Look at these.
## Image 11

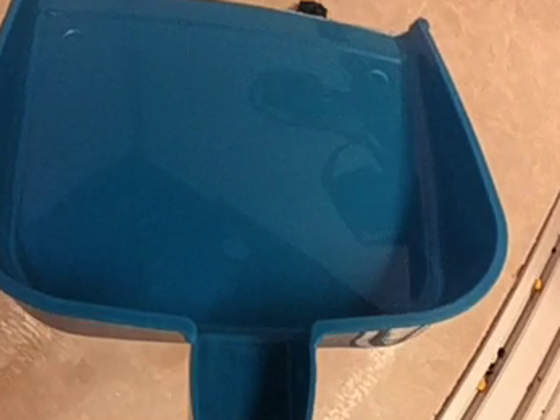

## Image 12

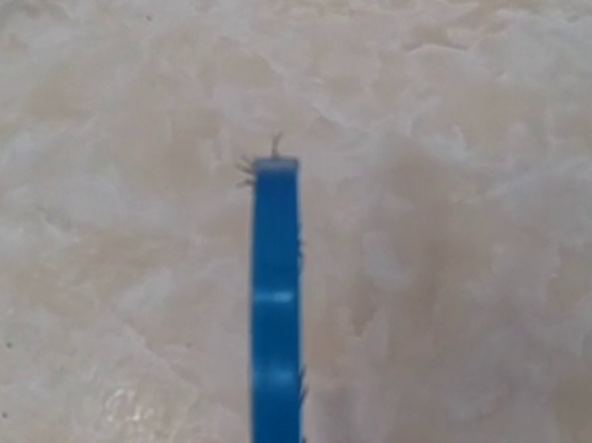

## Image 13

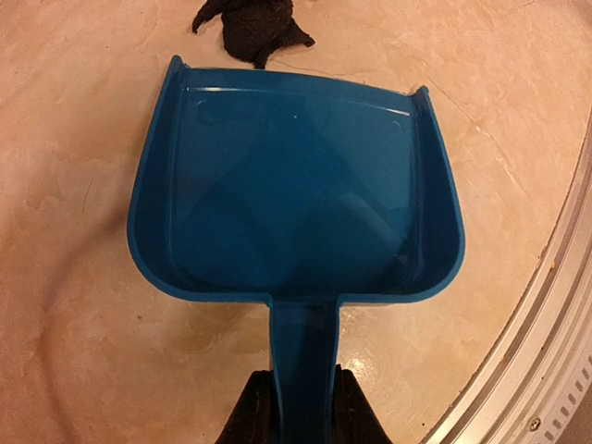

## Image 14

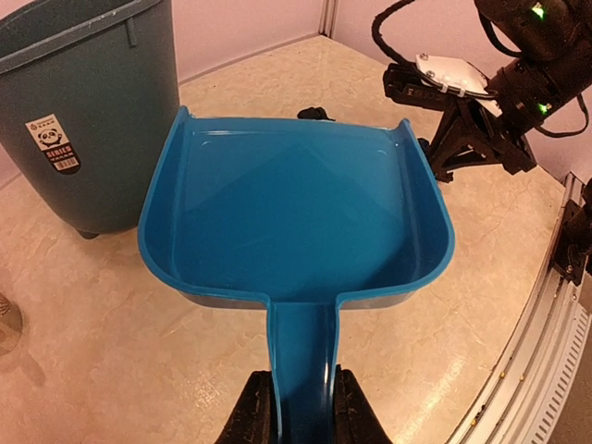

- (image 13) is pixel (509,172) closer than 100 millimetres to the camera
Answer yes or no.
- no
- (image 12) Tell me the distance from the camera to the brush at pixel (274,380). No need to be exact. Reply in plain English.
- The estimated depth of the brush at pixel (274,380) from the camera is 118 millimetres.
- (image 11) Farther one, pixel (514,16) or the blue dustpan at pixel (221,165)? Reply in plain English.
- Of pixel (514,16) and the blue dustpan at pixel (221,165), the one farther from the camera is pixel (514,16).
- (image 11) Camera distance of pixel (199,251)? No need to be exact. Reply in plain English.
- The distance from the camera to pixel (199,251) is 122 millimetres.
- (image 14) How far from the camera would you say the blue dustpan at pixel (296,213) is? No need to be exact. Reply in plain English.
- Seen from the camera, the blue dustpan at pixel (296,213) lies at a depth of 135 millimetres.
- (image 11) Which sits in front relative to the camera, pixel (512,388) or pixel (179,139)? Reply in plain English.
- Between pixel (512,388) and pixel (179,139), the one that comes first in depth is pixel (179,139).
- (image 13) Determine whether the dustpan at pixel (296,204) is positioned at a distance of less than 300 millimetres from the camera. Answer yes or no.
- yes
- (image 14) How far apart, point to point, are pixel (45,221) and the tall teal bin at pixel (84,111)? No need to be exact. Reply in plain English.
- The distance from pixel (45,221) to the tall teal bin at pixel (84,111) is 273 millimetres.
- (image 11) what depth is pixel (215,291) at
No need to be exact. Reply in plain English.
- The range from the camera to pixel (215,291) is 119 millimetres.
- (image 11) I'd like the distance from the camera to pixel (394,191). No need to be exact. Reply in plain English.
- Along the camera's viewing axis, pixel (394,191) is 142 millimetres out.
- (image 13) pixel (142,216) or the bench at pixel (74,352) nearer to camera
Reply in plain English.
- Between pixel (142,216) and the bench at pixel (74,352), the one that comes first in depth is pixel (142,216).
